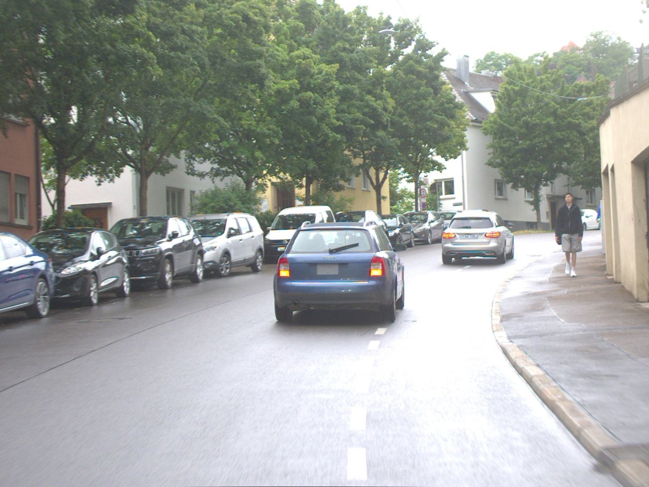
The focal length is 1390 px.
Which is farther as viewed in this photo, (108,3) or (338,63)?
(338,63)

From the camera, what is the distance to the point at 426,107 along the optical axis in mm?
61354

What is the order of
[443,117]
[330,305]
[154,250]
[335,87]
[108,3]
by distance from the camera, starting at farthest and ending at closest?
[443,117] > [335,87] > [154,250] > [108,3] > [330,305]

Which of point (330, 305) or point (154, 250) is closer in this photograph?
point (330, 305)

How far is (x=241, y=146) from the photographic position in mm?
45841

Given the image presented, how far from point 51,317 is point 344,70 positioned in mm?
26256

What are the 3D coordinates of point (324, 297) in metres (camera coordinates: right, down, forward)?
(0.00, 0.72, 18.64)

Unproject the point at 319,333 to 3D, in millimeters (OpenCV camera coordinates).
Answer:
(-66, 1184, 18464)

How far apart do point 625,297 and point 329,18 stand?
34123 mm

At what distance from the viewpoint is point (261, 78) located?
39042 mm

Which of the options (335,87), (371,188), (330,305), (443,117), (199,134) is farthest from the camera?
(371,188)

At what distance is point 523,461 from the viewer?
8.85 metres

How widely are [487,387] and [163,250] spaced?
18380 mm

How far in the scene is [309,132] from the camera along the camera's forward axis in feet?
154

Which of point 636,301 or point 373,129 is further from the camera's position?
point 373,129

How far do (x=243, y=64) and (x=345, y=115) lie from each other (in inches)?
437

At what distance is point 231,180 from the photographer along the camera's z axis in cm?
5492

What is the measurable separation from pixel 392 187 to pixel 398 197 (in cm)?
904

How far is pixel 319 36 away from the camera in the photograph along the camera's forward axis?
53.1 meters

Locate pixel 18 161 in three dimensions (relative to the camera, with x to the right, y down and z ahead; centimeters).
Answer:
(-845, -225, 3822)

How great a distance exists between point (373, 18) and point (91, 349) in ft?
136

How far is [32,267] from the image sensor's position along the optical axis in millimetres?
21952

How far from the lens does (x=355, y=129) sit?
53.1m
